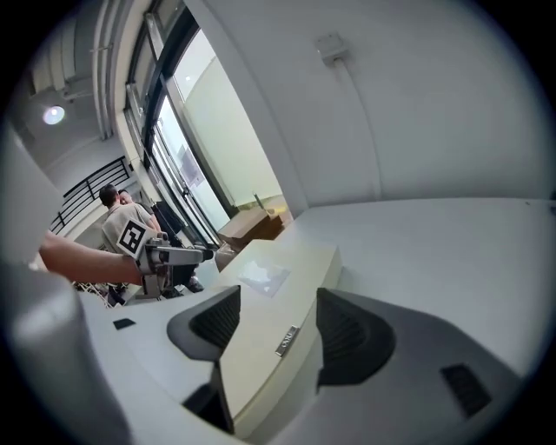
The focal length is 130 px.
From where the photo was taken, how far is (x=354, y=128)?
0.316 meters

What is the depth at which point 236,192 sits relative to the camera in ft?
4.055

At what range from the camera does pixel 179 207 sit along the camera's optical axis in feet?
6.947

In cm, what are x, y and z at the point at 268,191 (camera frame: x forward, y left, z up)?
(105.2, 7.7, 25.1)

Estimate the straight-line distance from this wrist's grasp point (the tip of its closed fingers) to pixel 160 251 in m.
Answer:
0.221

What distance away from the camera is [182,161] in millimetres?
1328

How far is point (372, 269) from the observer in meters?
0.225

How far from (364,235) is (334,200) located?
8.64 inches

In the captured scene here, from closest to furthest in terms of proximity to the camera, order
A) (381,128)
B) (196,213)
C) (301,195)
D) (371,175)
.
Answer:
1. (381,128)
2. (371,175)
3. (301,195)
4. (196,213)

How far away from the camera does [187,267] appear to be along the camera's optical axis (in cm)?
23.5

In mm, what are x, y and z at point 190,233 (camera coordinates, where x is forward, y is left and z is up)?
(2523, 1893, -239)

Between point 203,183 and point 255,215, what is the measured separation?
1207 mm

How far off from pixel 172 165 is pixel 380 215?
2244 millimetres

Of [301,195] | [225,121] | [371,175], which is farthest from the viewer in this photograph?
[225,121]

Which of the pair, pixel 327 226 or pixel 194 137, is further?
pixel 194 137

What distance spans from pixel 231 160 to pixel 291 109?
81.0 cm

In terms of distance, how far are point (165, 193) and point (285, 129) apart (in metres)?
3.110

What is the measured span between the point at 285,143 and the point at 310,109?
0.148 metres

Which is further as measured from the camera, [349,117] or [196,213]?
[196,213]

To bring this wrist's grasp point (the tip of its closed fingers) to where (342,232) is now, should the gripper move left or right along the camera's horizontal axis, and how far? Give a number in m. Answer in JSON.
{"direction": "right", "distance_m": 0.188}

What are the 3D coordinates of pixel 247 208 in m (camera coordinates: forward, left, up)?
(1.302, 0.316, 0.143)

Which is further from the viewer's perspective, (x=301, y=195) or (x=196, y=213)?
(x=196, y=213)

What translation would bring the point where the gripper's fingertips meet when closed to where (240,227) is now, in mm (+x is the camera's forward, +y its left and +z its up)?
(427, 152, 32)

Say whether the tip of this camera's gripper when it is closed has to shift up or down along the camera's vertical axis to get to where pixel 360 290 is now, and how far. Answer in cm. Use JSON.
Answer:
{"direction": "down", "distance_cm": 7.6}

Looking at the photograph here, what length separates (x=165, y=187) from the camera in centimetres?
195.1

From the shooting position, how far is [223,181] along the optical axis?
1.233 metres

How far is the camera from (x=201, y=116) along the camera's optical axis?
873mm
